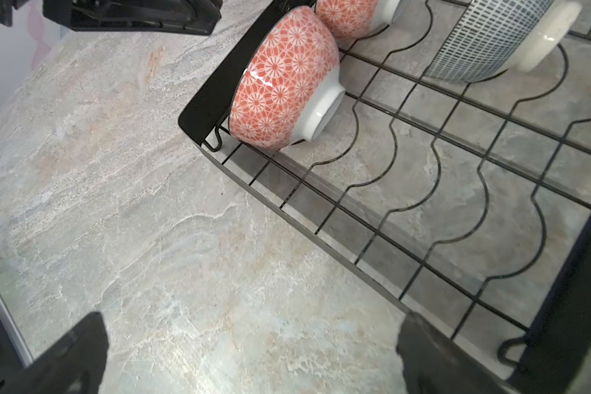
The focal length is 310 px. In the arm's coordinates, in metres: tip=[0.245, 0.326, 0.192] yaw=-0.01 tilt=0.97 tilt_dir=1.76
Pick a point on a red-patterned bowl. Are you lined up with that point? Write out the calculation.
Red-patterned bowl: pixel (286, 99)
Going straight down, the gripper lands at: (320, 329)
Gap right in the picture ≈ -0.002 m
Gap up in the picture ≈ 0.138 m
Picture right, in the arm's axes = (cos(yaw), sin(yaw)) = (cos(-0.01), sin(-0.01)) = (1.000, -0.010)
Picture up, in the arm's axes = (-sin(yaw), cos(yaw)) = (0.010, 1.000)
Move = gap right × picture right + gap up × picture up = -0.002 × (1.000, -0.010) + 0.138 × (0.010, 1.000) = (-0.001, 0.138) m
Target = tip + move = (0.245, 0.326) + (-0.001, 0.138) = (0.244, 0.464) m
Distance to move = √((-0.001)² + 0.138²) = 0.138 m
Lined up (within 0.02 m)? 0.138 ≥ 0.02, so no
